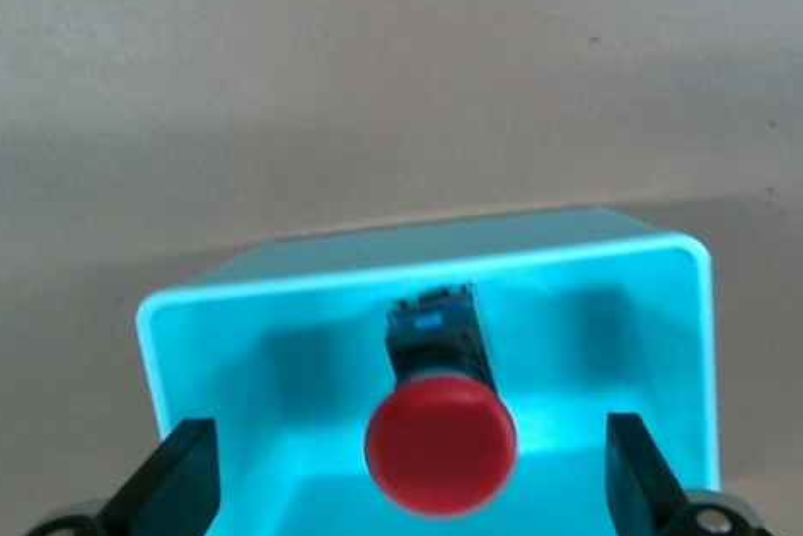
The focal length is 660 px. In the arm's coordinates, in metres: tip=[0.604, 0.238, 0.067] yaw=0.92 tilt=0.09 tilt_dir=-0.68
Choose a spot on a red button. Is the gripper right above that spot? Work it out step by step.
Red button: at (442, 434)
Spot straight below the gripper: (415, 431)
Gap right in the picture ~ 0.007 m
Gap up in the picture ~ 0.002 m
Picture right, in the arm's axes = (cos(yaw), sin(yaw)) = (cos(0.92), sin(0.92)) = (0.606, 0.796)
Picture up, in the arm's axes = (-sin(yaw), cos(yaw)) = (-0.796, 0.606)
Move = gap right * picture right + gap up * picture up = 0.007 * (0.606, 0.796) + 0.002 * (-0.796, 0.606) = (0.003, 0.007) m
New position = tip + move = (0.604, 0.238) + (0.003, 0.007) = (0.607, 0.245) m
Distance to move = sqrt(0.003**2 + 0.007**2) = 0.008 m
Lined up (within 0.02 m)? 0.008 < 0.02, so yes
